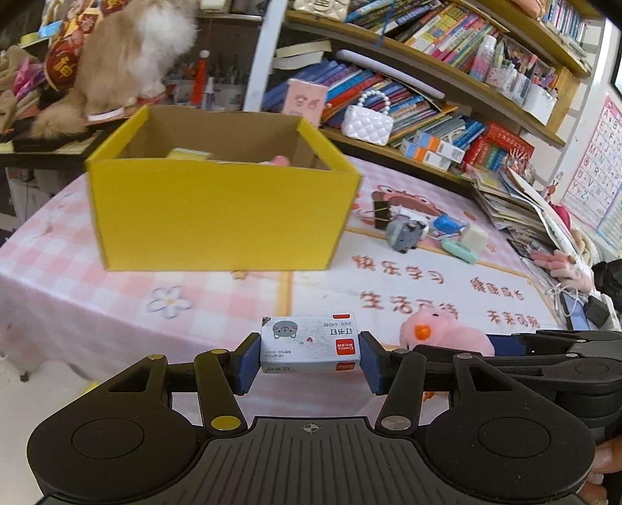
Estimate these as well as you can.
* **camera distance difference pixel column 479, row 173 vs the small white staple box at pixel column 308, row 345:** 53.1 centimeters
* **open yellow cardboard box visible:** yes
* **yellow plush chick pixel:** not in view
